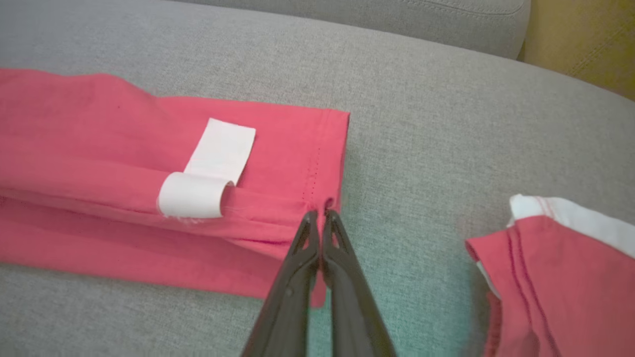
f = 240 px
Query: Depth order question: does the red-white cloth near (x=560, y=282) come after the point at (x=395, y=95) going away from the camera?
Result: No.
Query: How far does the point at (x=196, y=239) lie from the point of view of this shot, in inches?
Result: The camera is 5.0 inches from the point at (x=196, y=239).
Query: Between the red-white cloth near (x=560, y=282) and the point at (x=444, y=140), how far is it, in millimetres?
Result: Best guess: 103 millimetres.
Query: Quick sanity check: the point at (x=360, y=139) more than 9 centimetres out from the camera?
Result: Yes.
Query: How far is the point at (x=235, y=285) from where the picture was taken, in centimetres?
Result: The point at (x=235, y=285) sits about 12.5 centimetres away.
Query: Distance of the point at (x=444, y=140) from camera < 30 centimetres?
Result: Yes.
